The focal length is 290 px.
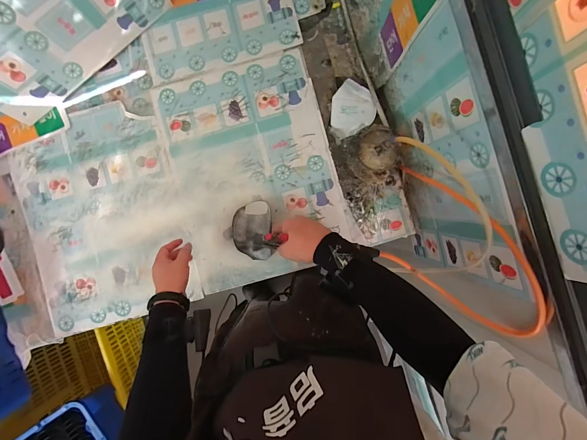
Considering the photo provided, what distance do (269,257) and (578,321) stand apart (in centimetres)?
54.3

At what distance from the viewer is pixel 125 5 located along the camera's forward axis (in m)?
0.667

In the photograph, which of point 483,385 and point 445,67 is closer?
point 483,385

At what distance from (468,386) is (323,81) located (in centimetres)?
67.9

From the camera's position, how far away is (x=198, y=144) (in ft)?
2.398

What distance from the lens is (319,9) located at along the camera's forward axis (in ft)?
2.372

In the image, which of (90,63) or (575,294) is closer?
(575,294)

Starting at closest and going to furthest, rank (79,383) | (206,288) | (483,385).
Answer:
(483,385), (206,288), (79,383)

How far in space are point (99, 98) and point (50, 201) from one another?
294 mm

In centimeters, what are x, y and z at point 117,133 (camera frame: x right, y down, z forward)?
(-44.7, -22.0, 73.3)

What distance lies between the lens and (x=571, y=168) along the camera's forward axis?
1.019 feet

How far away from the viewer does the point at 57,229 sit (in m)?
0.738

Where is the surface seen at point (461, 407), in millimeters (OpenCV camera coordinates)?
(171, 191, 295)

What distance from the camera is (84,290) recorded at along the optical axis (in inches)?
28.82

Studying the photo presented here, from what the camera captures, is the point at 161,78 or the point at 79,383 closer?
the point at 161,78

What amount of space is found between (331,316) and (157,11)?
0.826 metres

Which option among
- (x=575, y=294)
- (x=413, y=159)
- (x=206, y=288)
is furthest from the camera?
(x=206, y=288)

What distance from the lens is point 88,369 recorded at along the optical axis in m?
1.511

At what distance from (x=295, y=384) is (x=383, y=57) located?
2.208 feet

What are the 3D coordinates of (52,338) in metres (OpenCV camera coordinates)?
(-0.624, 0.307, 0.749)

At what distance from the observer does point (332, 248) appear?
466mm

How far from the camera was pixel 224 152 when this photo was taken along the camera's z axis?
727mm

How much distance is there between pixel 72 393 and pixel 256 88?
169.9 centimetres
